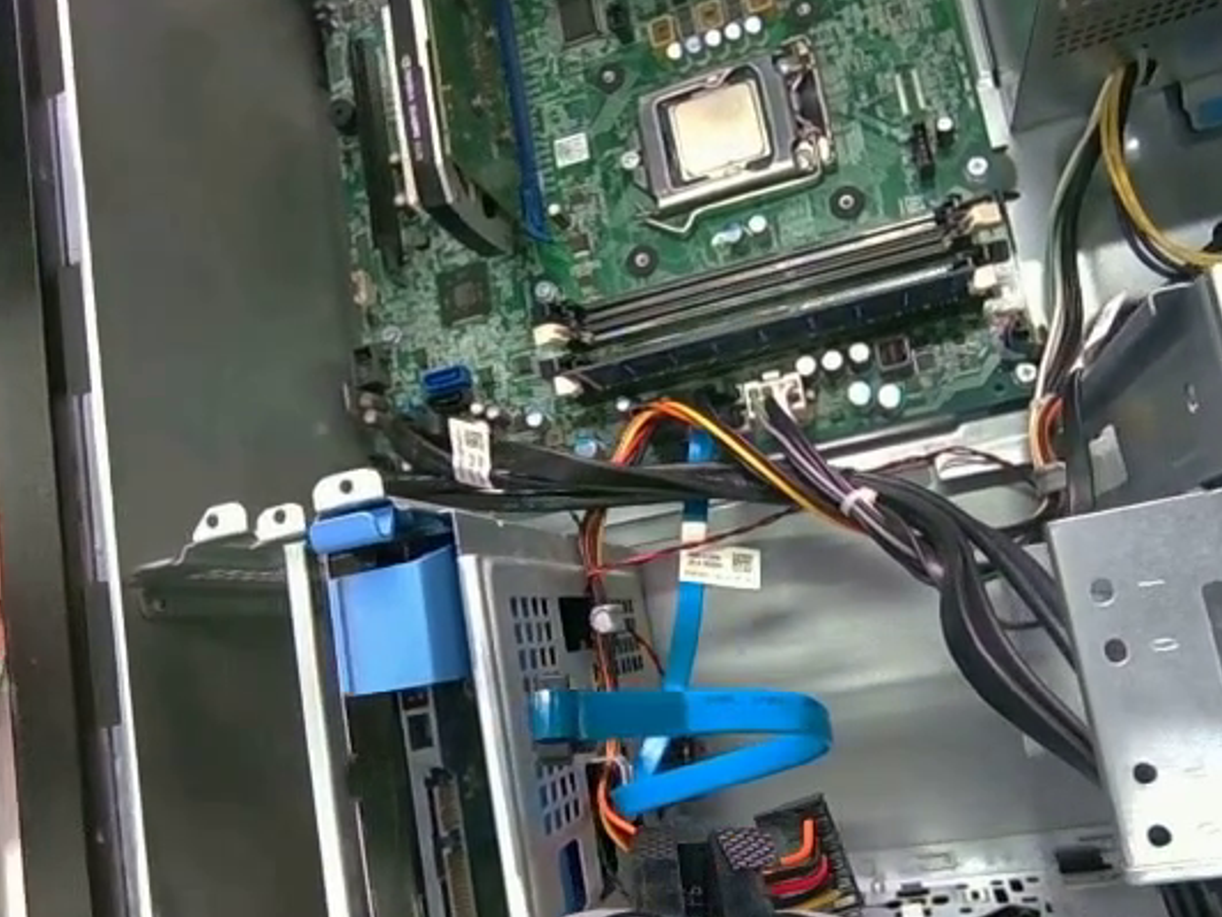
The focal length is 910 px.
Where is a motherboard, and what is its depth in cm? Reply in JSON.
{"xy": [706, 180], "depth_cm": 32.7}
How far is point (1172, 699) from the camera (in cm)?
14.7
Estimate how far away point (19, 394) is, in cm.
20.7
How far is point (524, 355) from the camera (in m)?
0.35
